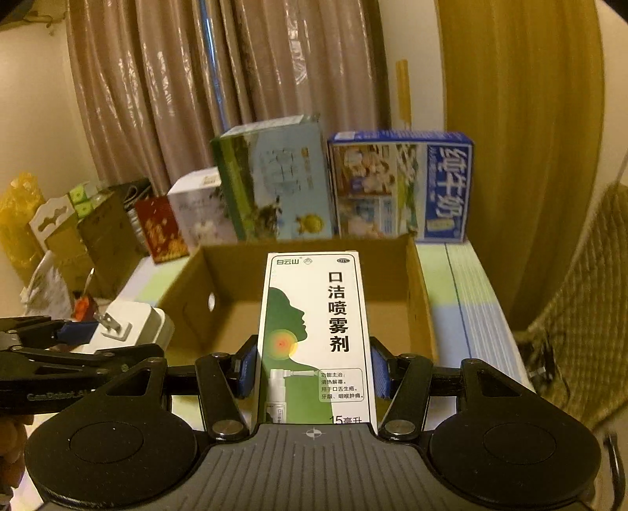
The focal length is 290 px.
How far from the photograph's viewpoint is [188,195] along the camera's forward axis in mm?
557

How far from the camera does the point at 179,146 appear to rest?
1.40 m

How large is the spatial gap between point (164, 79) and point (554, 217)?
1.79 metres

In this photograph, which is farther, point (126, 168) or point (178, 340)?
point (126, 168)

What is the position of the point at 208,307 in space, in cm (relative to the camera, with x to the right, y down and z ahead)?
(-18.1, 6.0, 47.5)

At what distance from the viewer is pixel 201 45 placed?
40.87 inches

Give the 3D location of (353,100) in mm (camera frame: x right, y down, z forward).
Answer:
(186, -826, 1239)

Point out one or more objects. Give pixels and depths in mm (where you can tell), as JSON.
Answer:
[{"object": "chair", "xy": [581, 315]}, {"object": "checked tablecloth", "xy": [471, 282], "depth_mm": 489}]

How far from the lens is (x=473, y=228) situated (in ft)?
2.19

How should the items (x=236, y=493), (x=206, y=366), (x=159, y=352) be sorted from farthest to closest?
1. (x=159, y=352)
2. (x=206, y=366)
3. (x=236, y=493)

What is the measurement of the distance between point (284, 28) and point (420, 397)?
1495 millimetres

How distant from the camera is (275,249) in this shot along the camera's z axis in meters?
0.44

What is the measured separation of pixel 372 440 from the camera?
0.175ft

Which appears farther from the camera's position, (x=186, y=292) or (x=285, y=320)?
(x=186, y=292)

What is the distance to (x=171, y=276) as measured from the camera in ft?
2.06

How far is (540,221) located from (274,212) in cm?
70.5

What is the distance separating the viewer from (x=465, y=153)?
0.47m

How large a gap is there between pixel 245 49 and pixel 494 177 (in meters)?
1.25
